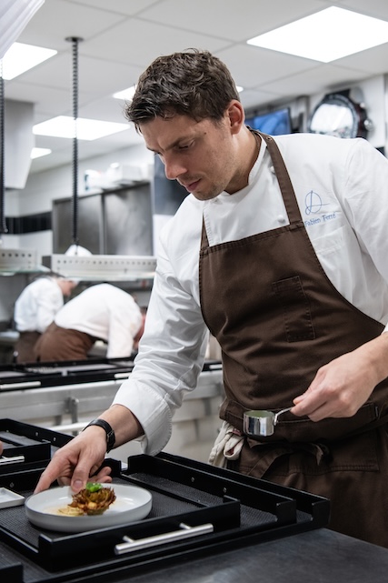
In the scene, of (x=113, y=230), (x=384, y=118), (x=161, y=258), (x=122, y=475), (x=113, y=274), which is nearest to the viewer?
(x=122, y=475)

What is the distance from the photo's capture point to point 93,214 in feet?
23.7

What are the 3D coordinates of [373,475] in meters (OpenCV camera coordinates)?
(0.38, 0.39, 1.55)

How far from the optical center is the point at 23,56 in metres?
4.37

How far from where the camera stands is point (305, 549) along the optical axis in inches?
42.5

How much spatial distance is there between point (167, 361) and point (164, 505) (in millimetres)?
535

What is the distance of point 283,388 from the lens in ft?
5.15

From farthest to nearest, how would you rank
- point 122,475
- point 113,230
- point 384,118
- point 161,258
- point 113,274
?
point 113,230, point 384,118, point 113,274, point 161,258, point 122,475

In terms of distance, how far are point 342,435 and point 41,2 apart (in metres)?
1.17

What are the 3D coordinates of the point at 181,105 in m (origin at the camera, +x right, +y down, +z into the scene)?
(-0.03, -0.38, 1.47)

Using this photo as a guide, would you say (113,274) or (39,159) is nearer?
(113,274)

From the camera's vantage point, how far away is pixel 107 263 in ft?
12.2

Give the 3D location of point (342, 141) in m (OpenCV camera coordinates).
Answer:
(0.33, -0.34, 1.61)

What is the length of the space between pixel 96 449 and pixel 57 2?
283cm

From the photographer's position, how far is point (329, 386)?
1218 millimetres

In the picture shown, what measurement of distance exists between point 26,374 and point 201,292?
5.89 ft

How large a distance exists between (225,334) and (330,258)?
304 mm

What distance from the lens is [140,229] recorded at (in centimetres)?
662

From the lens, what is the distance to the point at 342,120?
17.0ft

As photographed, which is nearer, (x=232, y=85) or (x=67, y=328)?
(x=232, y=85)

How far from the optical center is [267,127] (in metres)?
5.69

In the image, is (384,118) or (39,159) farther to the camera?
(39,159)

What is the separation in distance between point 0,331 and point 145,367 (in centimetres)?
701
